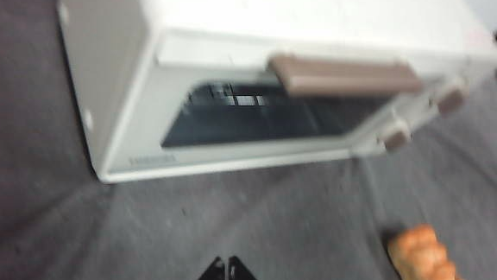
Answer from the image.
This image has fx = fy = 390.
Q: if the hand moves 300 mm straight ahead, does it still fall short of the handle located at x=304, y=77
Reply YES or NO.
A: NO.
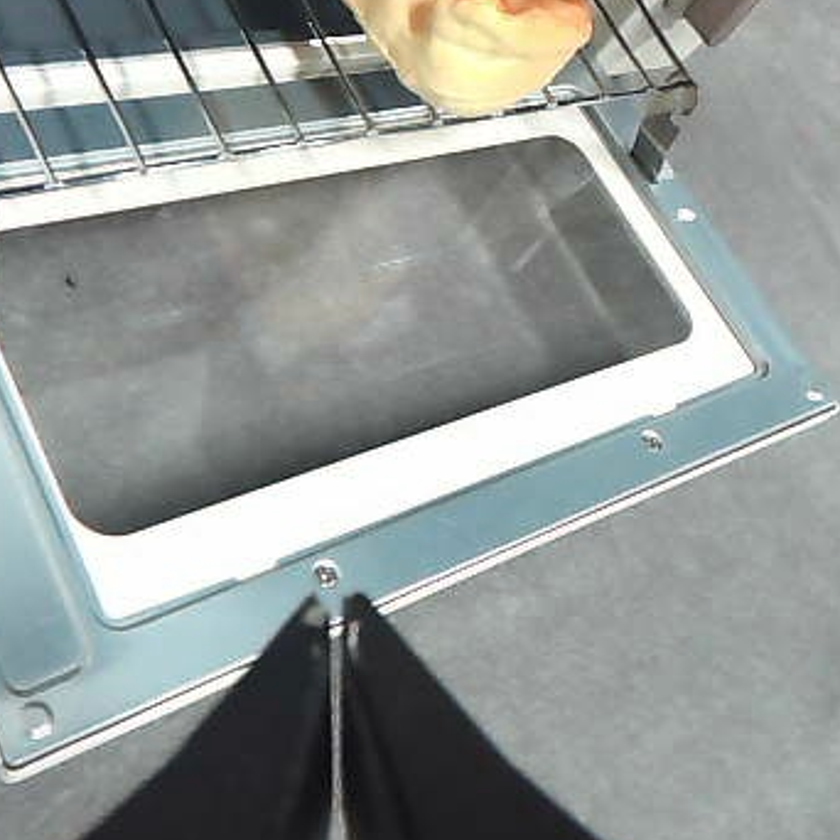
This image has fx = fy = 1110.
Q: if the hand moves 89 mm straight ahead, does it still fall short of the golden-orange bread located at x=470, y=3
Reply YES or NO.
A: YES.
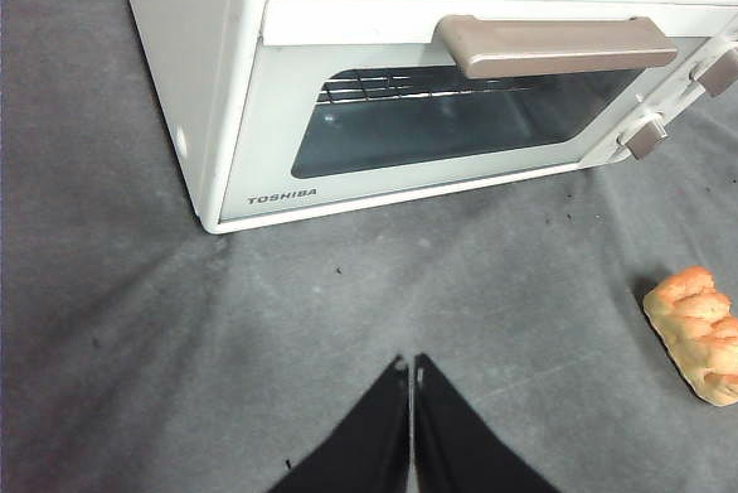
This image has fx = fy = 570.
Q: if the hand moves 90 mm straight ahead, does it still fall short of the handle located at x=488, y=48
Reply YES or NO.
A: YES.
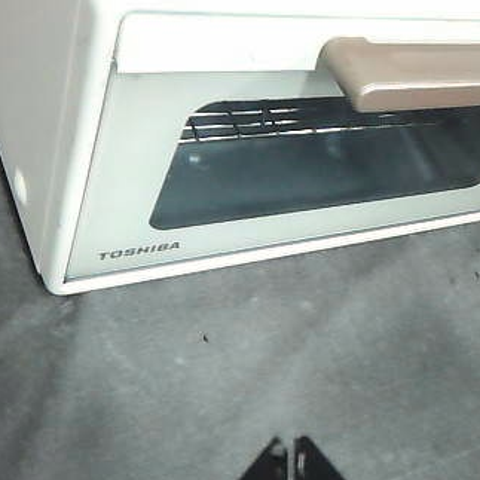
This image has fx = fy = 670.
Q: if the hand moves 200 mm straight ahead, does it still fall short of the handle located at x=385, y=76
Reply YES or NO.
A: NO.
